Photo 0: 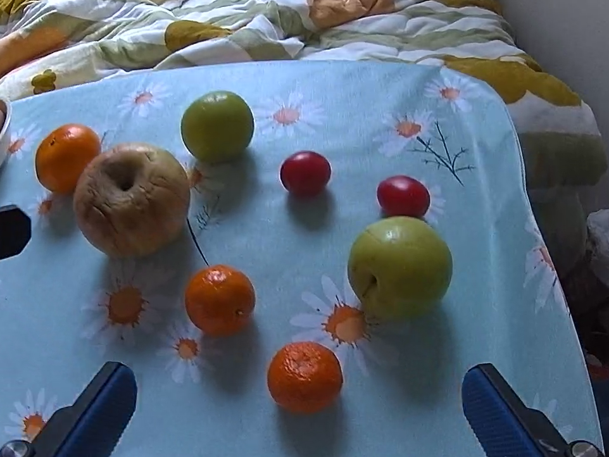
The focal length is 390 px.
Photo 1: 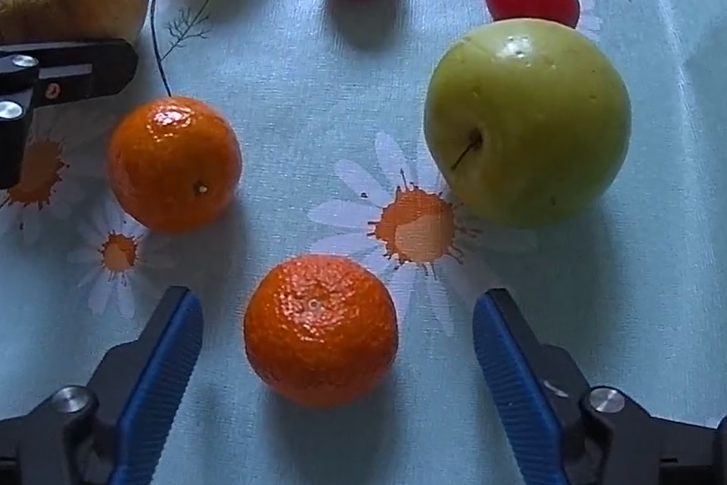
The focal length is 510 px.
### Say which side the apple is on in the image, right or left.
right

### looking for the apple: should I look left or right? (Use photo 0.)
right

